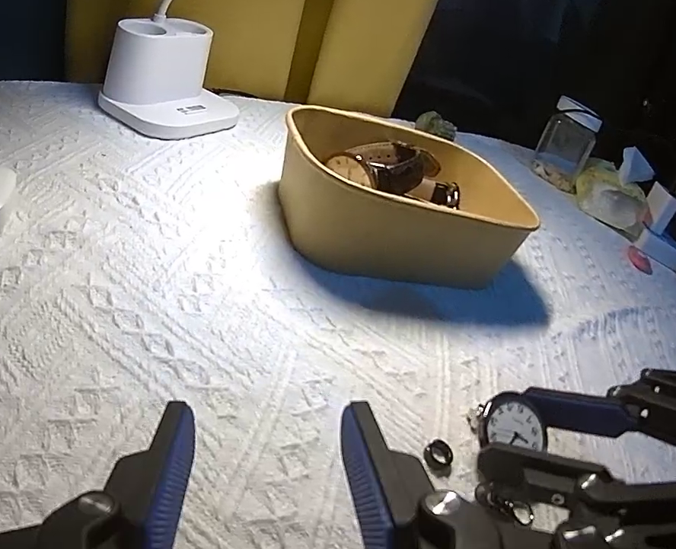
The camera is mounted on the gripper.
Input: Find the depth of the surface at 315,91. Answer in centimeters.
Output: 49 cm
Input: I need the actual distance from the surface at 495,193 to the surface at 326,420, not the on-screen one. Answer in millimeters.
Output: 229 mm
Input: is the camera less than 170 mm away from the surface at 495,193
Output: nope
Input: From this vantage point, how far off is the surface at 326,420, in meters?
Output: 0.18 m
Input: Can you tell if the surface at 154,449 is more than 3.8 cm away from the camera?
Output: yep
